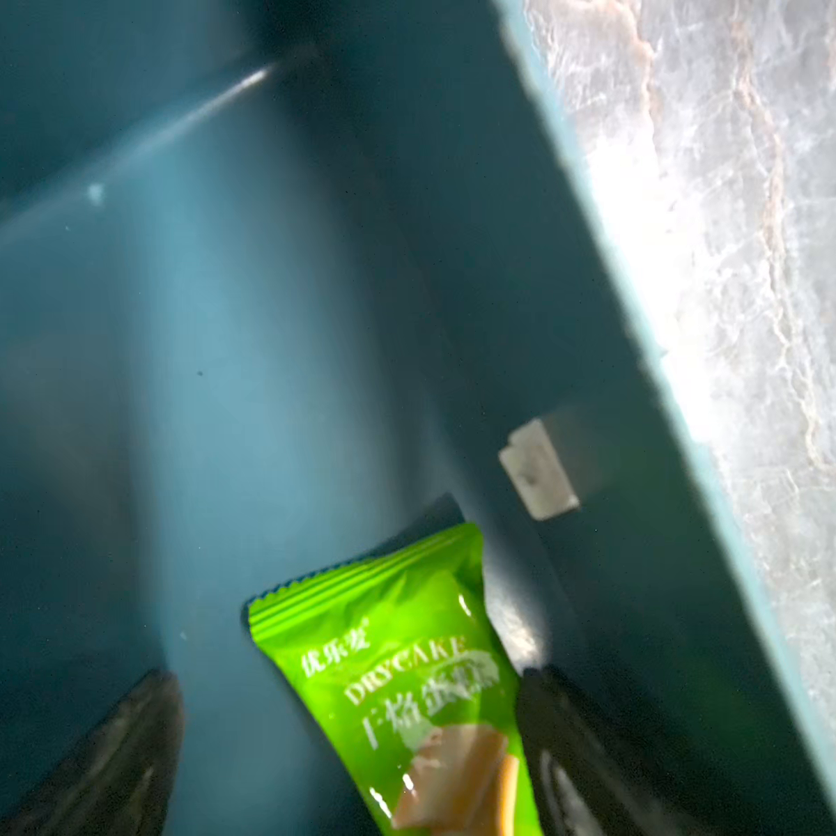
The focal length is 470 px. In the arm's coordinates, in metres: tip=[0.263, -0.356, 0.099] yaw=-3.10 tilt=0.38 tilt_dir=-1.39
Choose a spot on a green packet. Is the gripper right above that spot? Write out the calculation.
Green packet: pixel (407, 673)
Spot straight below the gripper: (351, 654)
Error right in the image ≈ 0.013 m
Error up in the image ≈ -0.004 m
Image right, in the arm's axes = (cos(yaw), sin(yaw)) = (cos(-3.10), sin(-3.10)) = (-0.999, -0.042)
Image up, in the arm's axes = (-sin(yaw), cos(yaw)) = (0.042, -0.999)
Move = error right · image right + error up · image up = 0.013 · (-0.999, -0.042) + (-0.004) · (0.042, -0.999) = (-0.013, 0.003) m
New position = tip + move = (0.263, -0.356) + (-0.013, 0.003) = (0.250, -0.353) m
Distance to move = √((-0.013)² + 0.003²) = 0.013 m
Lined up (within 0.02 m)? 0.013 < 0.02, so yes
